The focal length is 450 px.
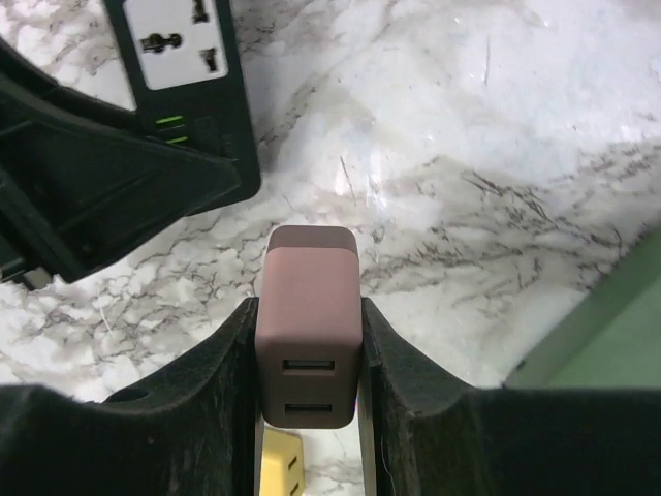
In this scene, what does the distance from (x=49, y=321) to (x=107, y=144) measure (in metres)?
0.259

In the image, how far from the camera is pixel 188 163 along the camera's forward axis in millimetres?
197

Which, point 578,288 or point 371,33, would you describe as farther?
point 371,33

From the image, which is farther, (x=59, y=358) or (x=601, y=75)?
(x=59, y=358)

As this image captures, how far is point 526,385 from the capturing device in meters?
0.179

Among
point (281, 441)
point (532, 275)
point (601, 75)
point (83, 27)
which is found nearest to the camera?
point (601, 75)

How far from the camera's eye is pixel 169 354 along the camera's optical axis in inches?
12.25

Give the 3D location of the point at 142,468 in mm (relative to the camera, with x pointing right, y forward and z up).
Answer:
(-23, 54, -27)

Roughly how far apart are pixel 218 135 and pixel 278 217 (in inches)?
2.58

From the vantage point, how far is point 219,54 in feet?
0.618

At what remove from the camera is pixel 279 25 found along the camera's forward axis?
0.776ft

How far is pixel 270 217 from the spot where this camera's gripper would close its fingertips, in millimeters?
119

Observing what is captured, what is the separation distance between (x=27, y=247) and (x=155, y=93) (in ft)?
0.265

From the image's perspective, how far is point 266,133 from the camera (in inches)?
9.86

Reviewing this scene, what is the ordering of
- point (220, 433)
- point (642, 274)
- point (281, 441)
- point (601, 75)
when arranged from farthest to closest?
1. point (281, 441)
2. point (601, 75)
3. point (642, 274)
4. point (220, 433)

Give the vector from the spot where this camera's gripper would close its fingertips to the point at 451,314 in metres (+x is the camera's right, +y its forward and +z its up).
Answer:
(0.066, 0.073, -0.013)

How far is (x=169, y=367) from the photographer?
8.9 cm

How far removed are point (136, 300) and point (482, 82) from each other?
261 mm

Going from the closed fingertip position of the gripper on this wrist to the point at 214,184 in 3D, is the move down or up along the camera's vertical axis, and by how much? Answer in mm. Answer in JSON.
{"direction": "up", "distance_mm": 49}

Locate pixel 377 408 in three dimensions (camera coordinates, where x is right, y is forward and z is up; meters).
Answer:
(0.010, 0.093, -0.033)

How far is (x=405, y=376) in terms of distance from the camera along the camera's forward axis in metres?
0.081

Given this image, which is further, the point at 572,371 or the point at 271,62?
the point at 271,62

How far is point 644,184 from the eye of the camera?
0.179 m

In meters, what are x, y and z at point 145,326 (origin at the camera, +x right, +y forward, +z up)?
(-0.132, 0.317, -0.056)

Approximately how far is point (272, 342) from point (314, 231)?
0.124 feet

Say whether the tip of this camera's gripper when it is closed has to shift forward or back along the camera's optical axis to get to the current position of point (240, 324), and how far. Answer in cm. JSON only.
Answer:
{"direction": "back", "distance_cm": 3.4}

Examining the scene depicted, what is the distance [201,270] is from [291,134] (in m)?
0.106
